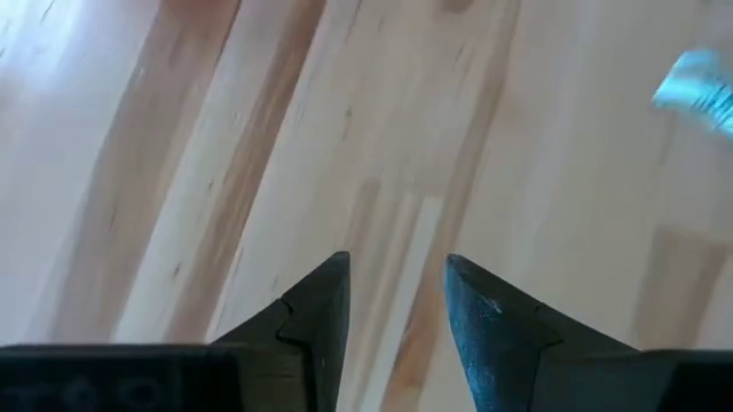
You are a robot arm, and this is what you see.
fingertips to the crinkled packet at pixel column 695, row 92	Right by 14.2 centimeters, up by 4.9 centimeters, forward by 8.4 centimeters.
